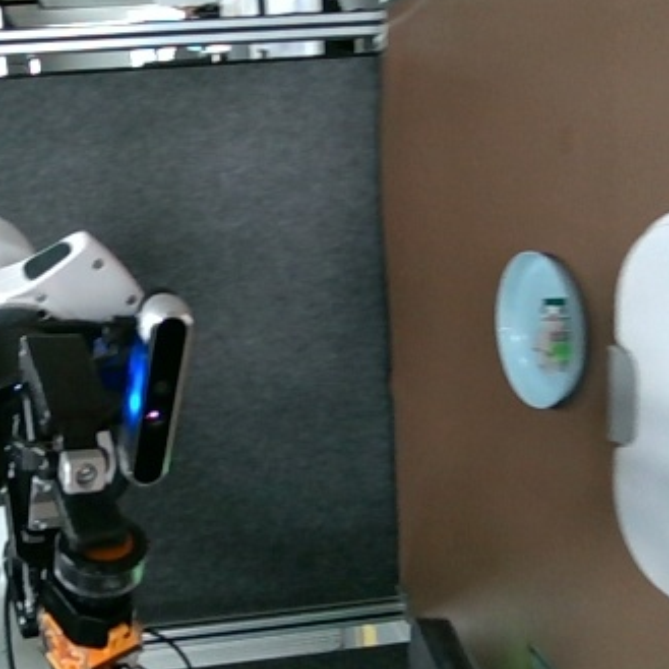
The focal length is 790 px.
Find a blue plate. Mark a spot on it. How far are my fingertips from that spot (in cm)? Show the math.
Where the fingertips would meet: pixel (185, 633), depth ≈ 16.4 cm
Blue plate: pixel (537, 308), depth ≈ 91.1 cm
Forward = object depth - fingertip depth = 91.1 - 16.4 = 74.7 cm
Right of the fingertips ≈ 36.0 cm
Down from the fingertips ≈ -10.5 cm
Total distance = √(forward² + right² + down²) = √(74.7² + 36.0² + (-10.5)²) = 83.6 cm
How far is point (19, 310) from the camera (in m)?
0.419
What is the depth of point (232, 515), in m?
1.658
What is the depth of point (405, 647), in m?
1.591
